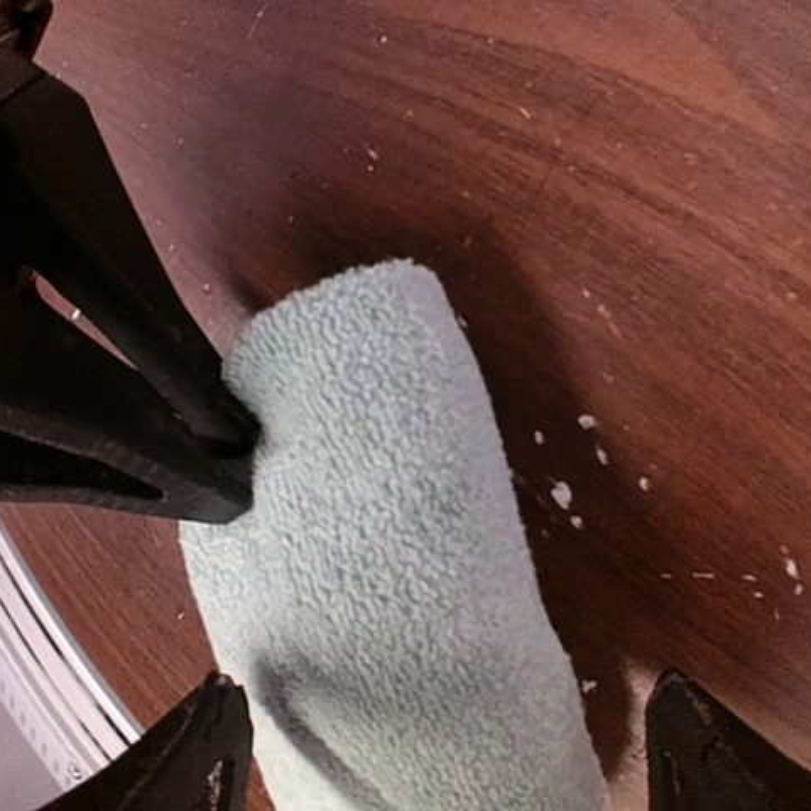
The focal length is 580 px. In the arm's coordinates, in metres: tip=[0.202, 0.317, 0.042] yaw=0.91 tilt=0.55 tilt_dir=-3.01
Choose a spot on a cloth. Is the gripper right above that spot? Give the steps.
Cloth: at (372, 609)
Spot straight below the gripper: (445, 709)
Error right in the image ≈ -0.006 m
Error up in the image ≈ 0.023 m
Image right, in the arm's axes = (cos(yaw), sin(yaw)) = (cos(0.91), sin(0.91)) = (0.614, 0.790)
Image up, in the arm's axes = (-sin(yaw), cos(yaw)) = (-0.790, 0.614)
Move = error right · image right + error up · image up = -0.006 · (0.614, 0.790) + 0.023 · (-0.790, 0.614) = (-0.022, 0.009) m
Target = tip + move = (0.202, 0.317) + (-0.022, 0.009) = (0.180, 0.326) m
Distance to move = √((-0.022)² + 0.009²) = 0.024 m
Lined up (within 0.02 m)? 0.024 ≥ 0.02, so no
